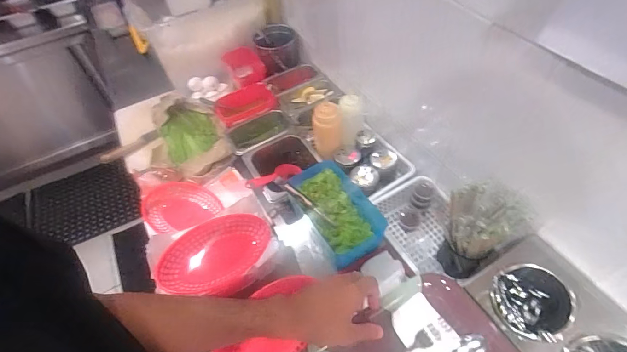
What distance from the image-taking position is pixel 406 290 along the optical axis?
0.529 m

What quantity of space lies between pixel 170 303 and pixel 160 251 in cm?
26.2

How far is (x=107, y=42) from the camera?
1.488 metres

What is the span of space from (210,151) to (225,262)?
30.0 cm

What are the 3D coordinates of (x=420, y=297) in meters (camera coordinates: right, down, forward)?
(0.160, 0.183, 0.523)

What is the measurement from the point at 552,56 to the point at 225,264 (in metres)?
0.655

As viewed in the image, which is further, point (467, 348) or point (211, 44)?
point (211, 44)

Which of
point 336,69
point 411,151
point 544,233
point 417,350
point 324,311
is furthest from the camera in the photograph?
point 336,69

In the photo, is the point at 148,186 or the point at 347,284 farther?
the point at 148,186

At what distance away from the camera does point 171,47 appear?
105.5cm

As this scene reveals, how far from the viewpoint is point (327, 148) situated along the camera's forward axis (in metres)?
0.882

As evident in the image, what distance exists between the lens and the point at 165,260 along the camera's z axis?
26.10 inches

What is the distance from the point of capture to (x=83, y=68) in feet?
5.409

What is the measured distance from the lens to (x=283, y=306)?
43.3 cm

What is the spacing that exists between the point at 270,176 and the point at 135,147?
453 millimetres

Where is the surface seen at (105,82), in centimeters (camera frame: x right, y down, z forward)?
(-101.3, -45.4, 169.3)

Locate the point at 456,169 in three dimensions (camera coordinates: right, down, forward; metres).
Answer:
(0.294, -0.014, 0.712)

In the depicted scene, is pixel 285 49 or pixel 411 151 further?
pixel 285 49

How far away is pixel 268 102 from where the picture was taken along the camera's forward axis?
97.1cm

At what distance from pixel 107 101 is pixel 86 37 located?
0.419 meters

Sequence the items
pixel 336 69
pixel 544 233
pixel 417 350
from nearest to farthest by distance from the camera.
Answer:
1. pixel 417 350
2. pixel 544 233
3. pixel 336 69

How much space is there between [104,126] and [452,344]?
2.169 meters

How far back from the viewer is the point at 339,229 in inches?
29.31
